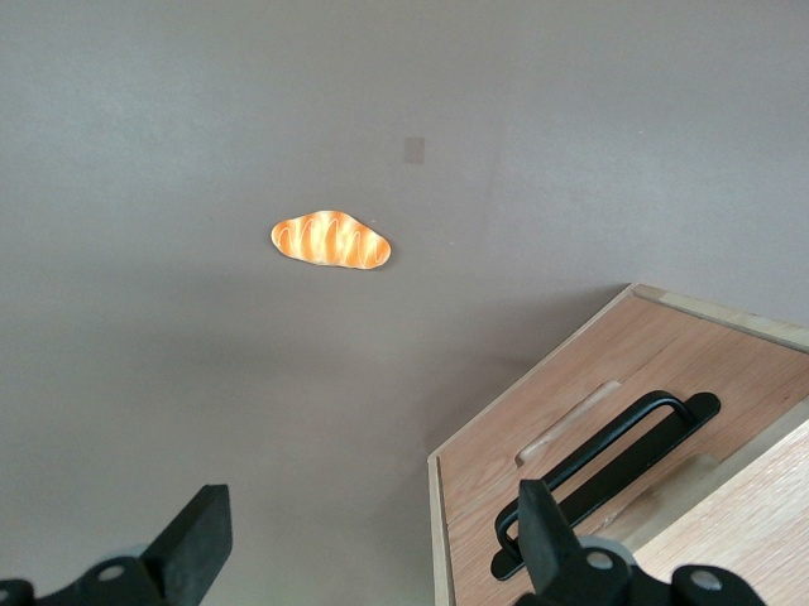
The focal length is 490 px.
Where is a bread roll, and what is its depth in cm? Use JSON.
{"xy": [329, 240], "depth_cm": 55.1}
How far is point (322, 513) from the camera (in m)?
0.645
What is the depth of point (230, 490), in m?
0.640
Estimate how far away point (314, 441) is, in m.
0.626
